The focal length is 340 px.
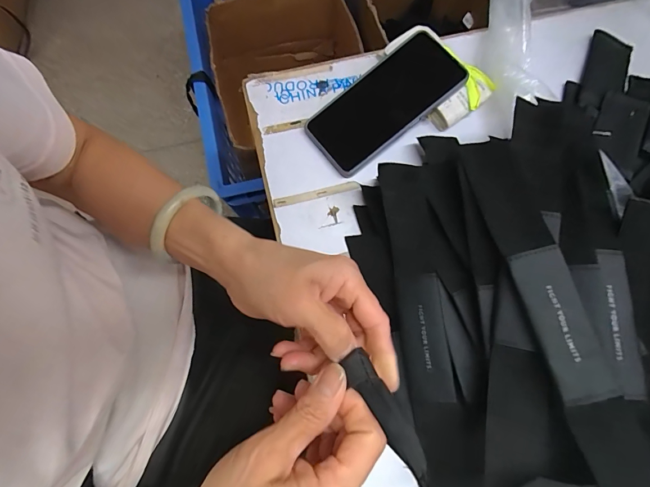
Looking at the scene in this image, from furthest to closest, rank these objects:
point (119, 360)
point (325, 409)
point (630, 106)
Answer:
point (630, 106), point (119, 360), point (325, 409)

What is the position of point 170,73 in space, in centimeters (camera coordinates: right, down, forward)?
(-55.7, -61.5, 126.3)

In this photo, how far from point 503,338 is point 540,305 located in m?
0.035

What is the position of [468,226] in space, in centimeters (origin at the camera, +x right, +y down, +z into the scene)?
(11.9, -1.4, 28.1)

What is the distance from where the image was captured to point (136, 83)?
1309mm

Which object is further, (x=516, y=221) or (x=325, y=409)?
(x=516, y=221)

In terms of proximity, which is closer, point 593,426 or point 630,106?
point 593,426

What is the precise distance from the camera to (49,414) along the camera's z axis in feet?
0.689

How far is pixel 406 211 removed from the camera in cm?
31.3

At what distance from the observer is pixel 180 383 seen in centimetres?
33.9

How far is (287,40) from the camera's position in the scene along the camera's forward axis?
0.891m

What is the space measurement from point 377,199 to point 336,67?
17.0 cm

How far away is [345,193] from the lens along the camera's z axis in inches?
14.14

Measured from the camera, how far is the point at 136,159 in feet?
0.973

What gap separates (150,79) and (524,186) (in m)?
1.395

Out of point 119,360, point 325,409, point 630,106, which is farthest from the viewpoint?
point 630,106

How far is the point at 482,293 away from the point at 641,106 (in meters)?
0.307

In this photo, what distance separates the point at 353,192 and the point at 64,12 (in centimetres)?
196.9

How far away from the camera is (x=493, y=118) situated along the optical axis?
36.1 centimetres

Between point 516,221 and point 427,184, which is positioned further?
point 427,184

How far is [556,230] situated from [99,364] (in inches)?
13.73

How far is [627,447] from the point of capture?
21.5 cm

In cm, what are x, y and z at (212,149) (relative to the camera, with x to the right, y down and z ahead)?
(-21.8, -18.3, 67.9)
